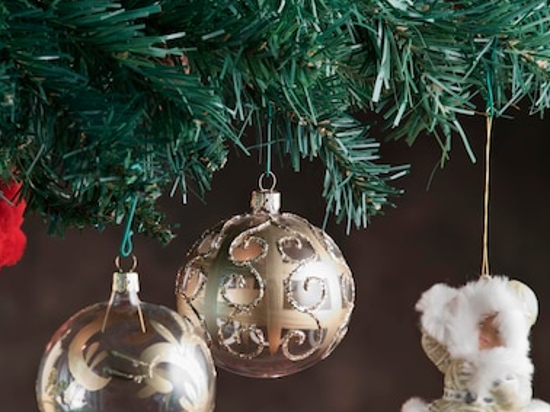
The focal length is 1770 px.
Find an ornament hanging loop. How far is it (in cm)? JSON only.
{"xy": [128, 232], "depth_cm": 78.0}
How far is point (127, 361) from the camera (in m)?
0.760
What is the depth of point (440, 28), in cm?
75.6
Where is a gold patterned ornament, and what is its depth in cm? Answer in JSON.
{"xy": [127, 382], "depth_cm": 75.8}
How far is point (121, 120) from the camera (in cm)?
67.7
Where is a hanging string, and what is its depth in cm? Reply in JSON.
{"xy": [486, 176], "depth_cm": 86.1}
